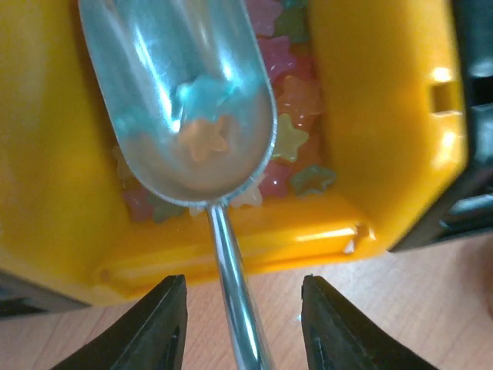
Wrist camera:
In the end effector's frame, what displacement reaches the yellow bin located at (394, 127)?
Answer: 41 mm to the right, then 51 mm up, then 10 mm forward
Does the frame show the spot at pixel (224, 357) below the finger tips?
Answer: yes
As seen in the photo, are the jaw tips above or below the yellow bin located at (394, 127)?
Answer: below
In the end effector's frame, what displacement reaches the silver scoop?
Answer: 25 mm to the left, then 65 mm up, then 46 mm forward
